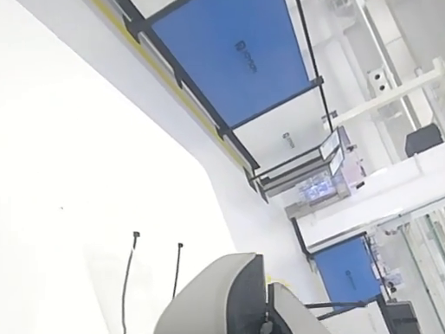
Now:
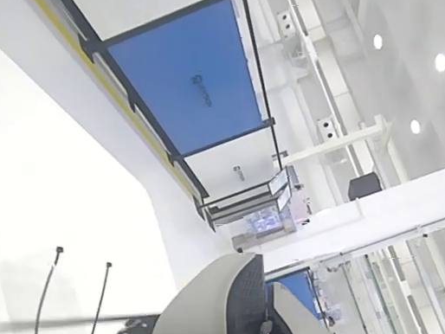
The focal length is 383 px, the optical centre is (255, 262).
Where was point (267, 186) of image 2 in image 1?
[319, 150]
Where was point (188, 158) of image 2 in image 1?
[237, 130]
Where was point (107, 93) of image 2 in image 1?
[155, 72]
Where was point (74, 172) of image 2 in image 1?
[137, 157]
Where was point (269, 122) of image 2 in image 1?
[317, 81]
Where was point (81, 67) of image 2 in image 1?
[129, 49]
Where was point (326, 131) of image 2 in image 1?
[378, 83]
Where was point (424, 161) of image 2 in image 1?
out of view
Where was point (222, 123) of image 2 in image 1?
[267, 88]
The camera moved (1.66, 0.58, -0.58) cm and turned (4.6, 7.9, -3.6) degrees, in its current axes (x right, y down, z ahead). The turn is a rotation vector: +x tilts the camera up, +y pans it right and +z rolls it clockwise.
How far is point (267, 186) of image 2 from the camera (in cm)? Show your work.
Same point in image 1: (319, 150)
Lens distortion: small
With the camera's turn undone = (319, 150) rotated by (-4.6, -7.9, 3.6) degrees = (271, 186)
Disparity in x = 271 - 267 = 4 px, too small to triangulate
Estimated depth: about 310.4 cm
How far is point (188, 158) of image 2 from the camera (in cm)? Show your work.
Same point in image 1: (237, 130)
Lens distortion: small
With the camera's turn undone = (237, 130) rotated by (-4.6, -7.9, 3.6) degrees = (192, 159)
Disparity in x = 192 - 188 = 4 px, too small to triangulate
Estimated depth: about 256.7 cm
